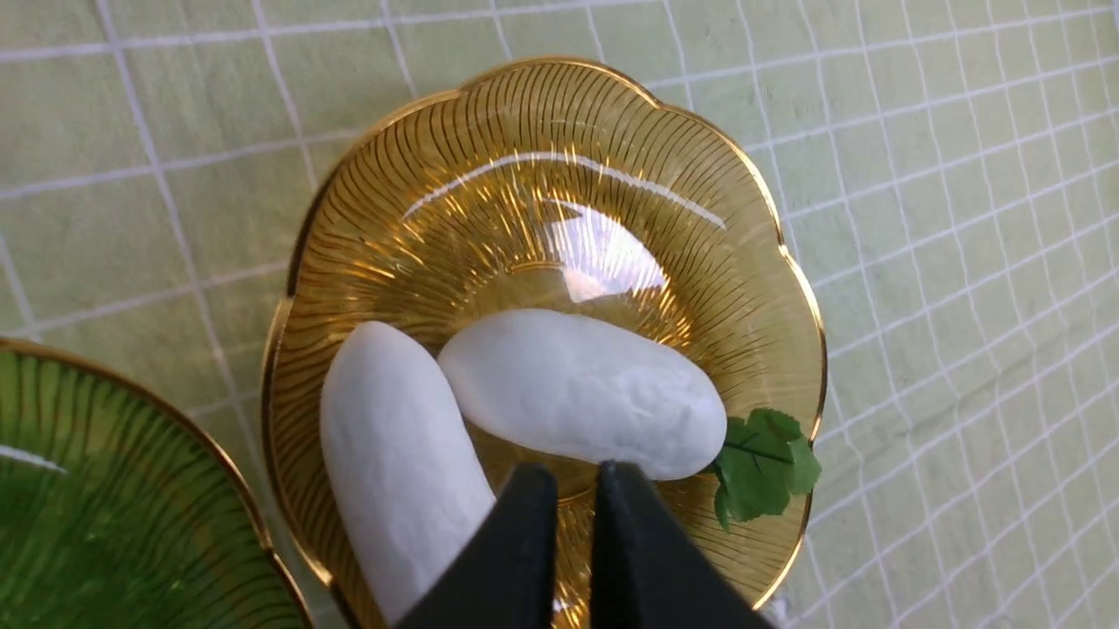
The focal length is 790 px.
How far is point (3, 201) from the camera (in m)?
0.238
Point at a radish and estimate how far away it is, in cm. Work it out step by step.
Location: (413, 494)
Opposite edges: (333, 492), (468, 437)
Span in pixels = √((468 - 333)² + (492 - 437)²) = 146 px
Actual span ≈ 4.5 cm
Distance from the camera = focal length · actual span / span in pixels = 790 · 4.5 / 146 = 24.3 cm
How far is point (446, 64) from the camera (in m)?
0.318
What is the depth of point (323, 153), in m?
0.290
